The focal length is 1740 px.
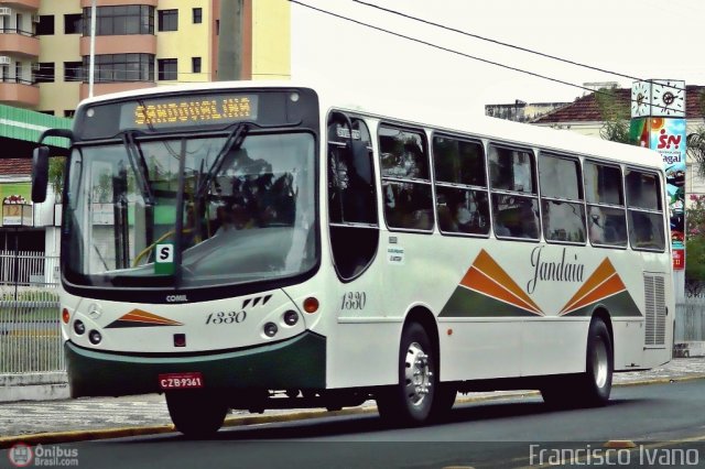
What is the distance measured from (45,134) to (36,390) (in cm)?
761

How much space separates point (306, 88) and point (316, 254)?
161cm

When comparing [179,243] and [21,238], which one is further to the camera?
[21,238]

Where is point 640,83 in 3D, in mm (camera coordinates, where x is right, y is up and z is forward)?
(6948, 3653, 41938)

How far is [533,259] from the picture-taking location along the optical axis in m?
20.5

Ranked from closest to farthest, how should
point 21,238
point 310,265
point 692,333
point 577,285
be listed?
point 310,265
point 577,285
point 692,333
point 21,238

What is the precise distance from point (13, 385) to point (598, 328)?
7746mm

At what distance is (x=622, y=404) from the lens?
877 inches

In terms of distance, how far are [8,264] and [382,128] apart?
32.8 feet

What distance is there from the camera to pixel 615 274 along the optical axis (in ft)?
74.8

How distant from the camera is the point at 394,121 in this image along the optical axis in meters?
17.7

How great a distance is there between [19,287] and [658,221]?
30.1 feet

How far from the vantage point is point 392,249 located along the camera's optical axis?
1725 cm

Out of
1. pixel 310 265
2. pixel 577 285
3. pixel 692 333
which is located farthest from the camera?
pixel 692 333

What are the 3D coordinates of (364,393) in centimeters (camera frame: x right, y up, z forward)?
(11, -156, 1703)

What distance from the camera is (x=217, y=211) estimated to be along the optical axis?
16016 mm

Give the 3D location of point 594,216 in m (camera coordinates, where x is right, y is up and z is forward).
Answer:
(3.09, 0.23, 22.25)

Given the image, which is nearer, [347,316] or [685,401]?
[347,316]

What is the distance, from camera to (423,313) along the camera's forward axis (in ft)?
59.2

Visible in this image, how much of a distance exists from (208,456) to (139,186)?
323 centimetres

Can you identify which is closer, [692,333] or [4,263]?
[4,263]

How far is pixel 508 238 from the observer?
1995 centimetres

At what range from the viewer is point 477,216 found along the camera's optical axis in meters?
19.2
